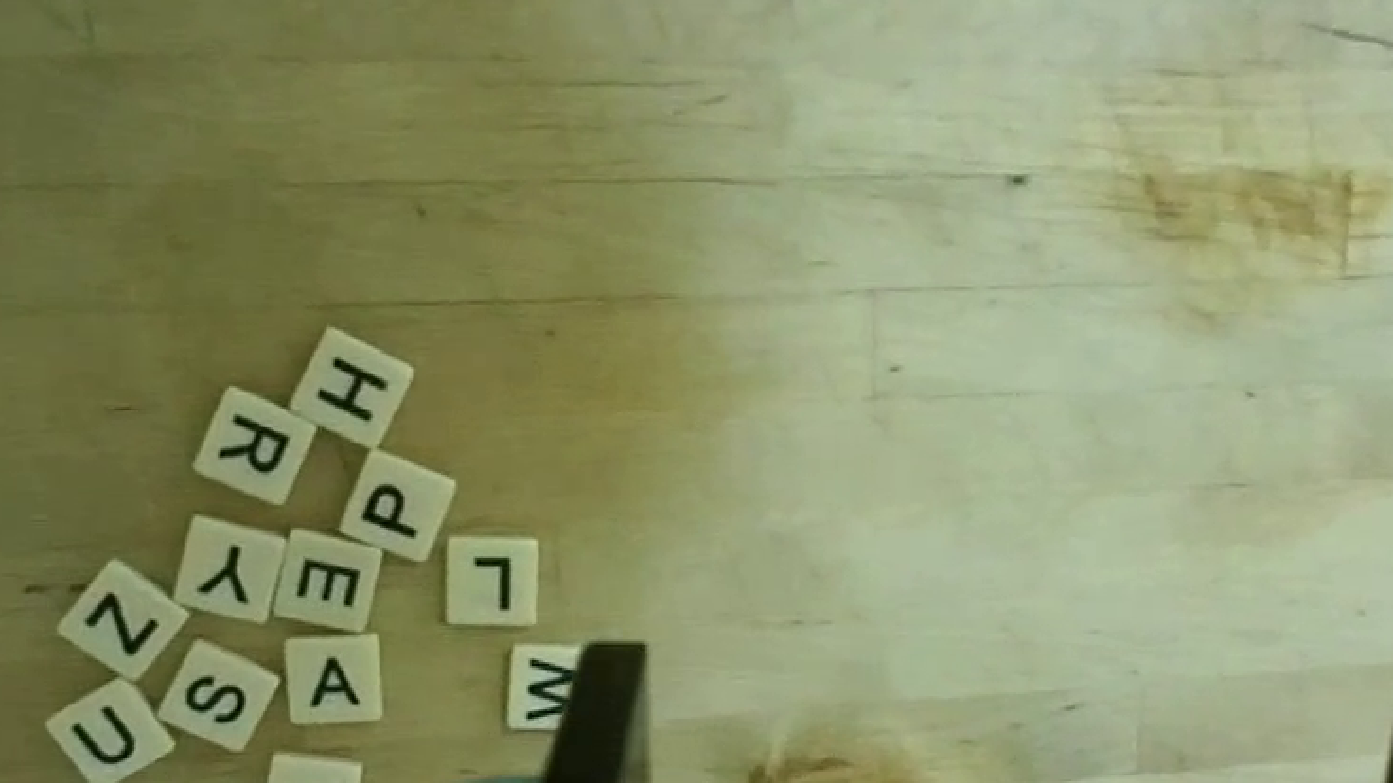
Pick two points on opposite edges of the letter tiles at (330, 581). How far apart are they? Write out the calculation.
Physical span ≈ 1.9 cm
Edge pixels: (281, 571), (374, 591)
Span in the image = √((374 - 281)² + (591 - 571)²) = 95 px
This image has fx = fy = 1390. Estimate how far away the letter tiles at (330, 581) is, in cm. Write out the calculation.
Distance from the camera = focal length × physical span / span in the image = 1390 × 1.9 / 95 = 27.8 cm
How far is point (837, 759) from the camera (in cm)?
32.1
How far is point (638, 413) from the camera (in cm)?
29.4
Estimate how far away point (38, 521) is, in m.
0.278
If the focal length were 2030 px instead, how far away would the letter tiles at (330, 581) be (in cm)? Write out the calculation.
Distance from the camera = focal length × physical span / span in the image = 2030 × 1.9 / 95 = 40.6 cm
